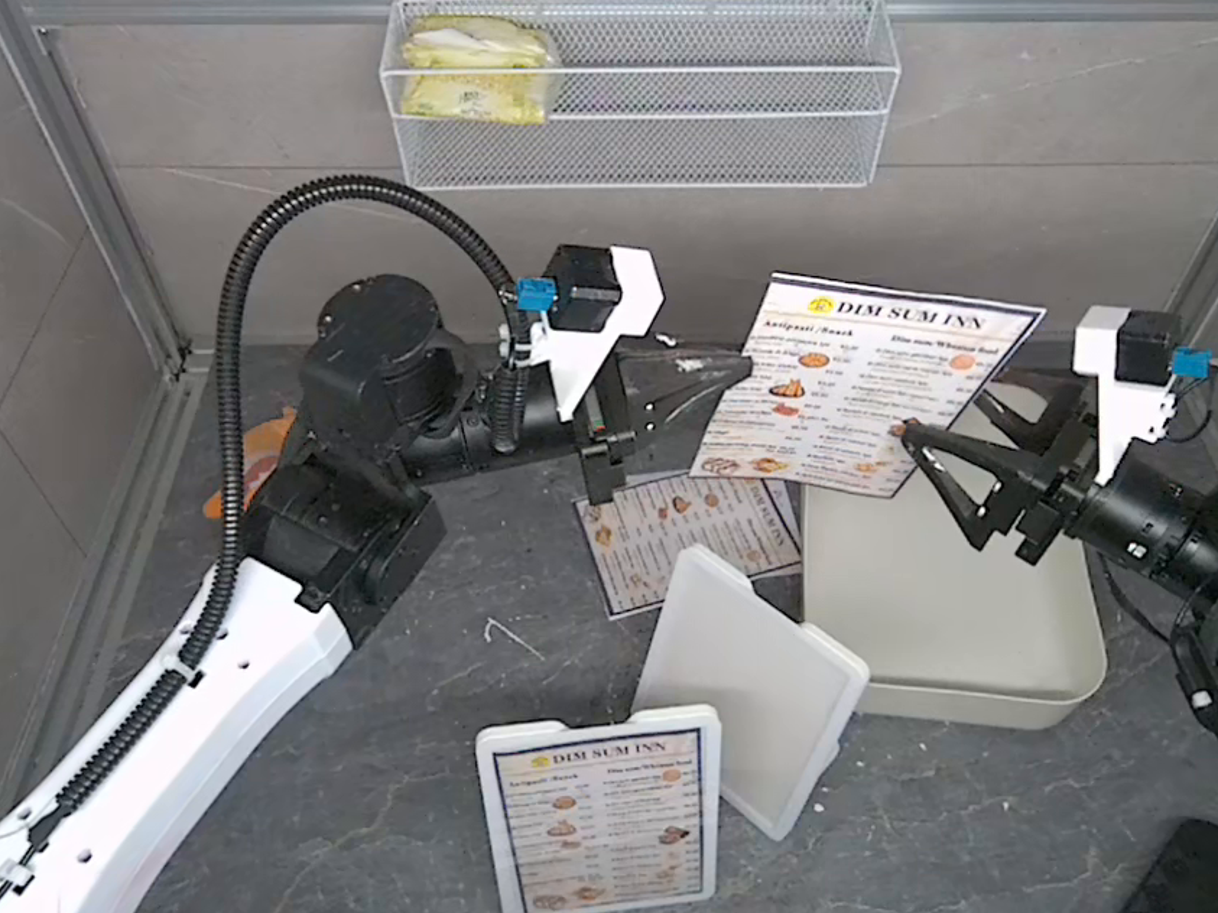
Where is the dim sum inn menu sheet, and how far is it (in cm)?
(611, 821), 76.7 cm
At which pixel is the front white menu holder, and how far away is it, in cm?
(623, 814), 76.3 cm
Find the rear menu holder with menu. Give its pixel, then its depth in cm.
(786, 691), 75.2 cm
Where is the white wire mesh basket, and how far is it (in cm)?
(792, 100), 90.6 cm
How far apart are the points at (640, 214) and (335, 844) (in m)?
0.687
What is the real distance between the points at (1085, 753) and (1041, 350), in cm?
51.9
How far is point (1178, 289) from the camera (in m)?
1.220
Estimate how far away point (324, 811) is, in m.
0.890
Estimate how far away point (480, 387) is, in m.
0.543
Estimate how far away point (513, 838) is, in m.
0.765
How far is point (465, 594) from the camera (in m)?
1.020
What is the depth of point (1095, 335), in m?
0.555
